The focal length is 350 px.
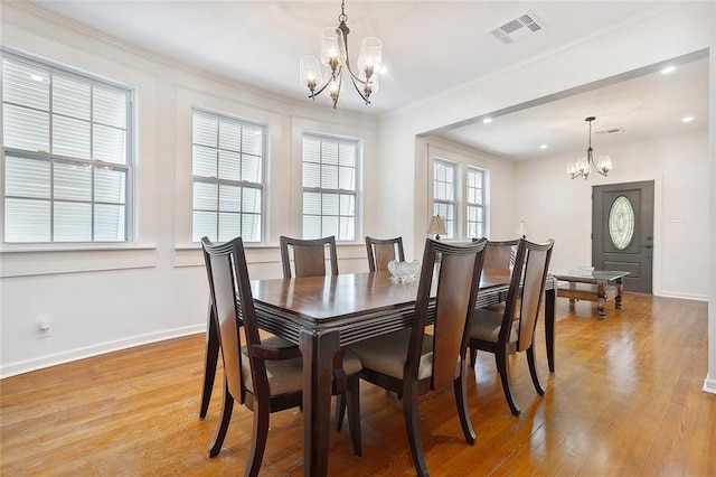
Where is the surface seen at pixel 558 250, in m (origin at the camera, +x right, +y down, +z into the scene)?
(4.23, 0.25, 7.33)

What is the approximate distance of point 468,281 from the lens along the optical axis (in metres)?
1.70

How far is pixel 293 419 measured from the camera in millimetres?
1993

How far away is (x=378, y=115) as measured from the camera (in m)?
5.08

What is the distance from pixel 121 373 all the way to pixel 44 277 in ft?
3.33

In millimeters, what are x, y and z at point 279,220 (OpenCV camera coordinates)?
(-976, -228, 4309)

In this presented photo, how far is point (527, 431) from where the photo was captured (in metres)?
1.88

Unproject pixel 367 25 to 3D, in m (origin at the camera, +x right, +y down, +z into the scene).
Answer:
(0.08, -1.74, 2.85)

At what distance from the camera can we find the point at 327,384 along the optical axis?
4.27 ft

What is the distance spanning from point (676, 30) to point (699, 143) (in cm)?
440

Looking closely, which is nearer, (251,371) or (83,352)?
(251,371)

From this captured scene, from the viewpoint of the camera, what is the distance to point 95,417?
2.01m

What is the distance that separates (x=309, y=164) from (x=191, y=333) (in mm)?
2481

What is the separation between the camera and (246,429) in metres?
1.91

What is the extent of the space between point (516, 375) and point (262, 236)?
3.06 metres

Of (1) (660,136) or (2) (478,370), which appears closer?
(2) (478,370)

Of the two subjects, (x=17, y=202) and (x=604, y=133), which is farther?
(x=604, y=133)

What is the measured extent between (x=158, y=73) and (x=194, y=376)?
9.34ft

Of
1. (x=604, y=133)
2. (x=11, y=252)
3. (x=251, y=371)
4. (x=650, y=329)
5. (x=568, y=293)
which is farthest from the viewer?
(x=604, y=133)

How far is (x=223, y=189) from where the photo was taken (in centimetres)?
394

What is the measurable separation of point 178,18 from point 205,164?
140 cm

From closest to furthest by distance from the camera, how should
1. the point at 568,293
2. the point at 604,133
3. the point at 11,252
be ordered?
the point at 11,252 → the point at 568,293 → the point at 604,133

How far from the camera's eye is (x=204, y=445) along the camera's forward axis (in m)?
1.75
